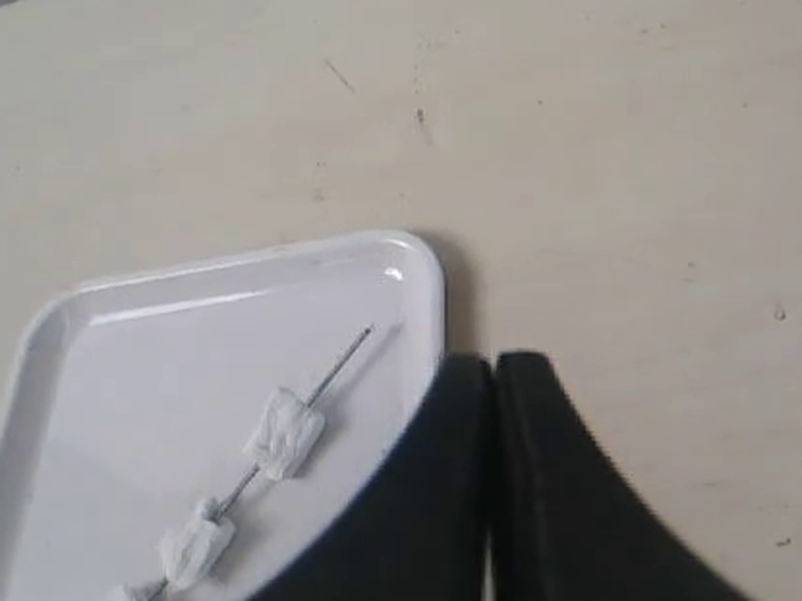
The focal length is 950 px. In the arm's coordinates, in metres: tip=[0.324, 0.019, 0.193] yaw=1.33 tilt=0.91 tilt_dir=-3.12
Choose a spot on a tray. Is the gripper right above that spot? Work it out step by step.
Tray: at (147, 372)
Spot straight below the gripper: (700, 593)
Error right in the image ≈ -0.223 m
Error up in the image ≈ 0.091 m
Image right, in the arm's axes = (cos(yaw), sin(yaw)) = (cos(1.33), sin(1.33)) = (0.238, 0.971)
Image up, in the arm's axes = (-sin(yaw), cos(yaw)) = (-0.971, 0.238)
Move = error right × image right + error up × image up = -0.223 × (0.238, 0.971) + 0.091 × (-0.971, 0.238) = (-0.141, -0.195) m
Goal = tip + move = (0.324, 0.019) + (-0.141, -0.195) = (0.183, -0.176) m
Length of the move = √((-0.141)² + (-0.195)²) = 0.241 m
Lined up (within 0.02 m)? 0.241 ≥ 0.02, so no
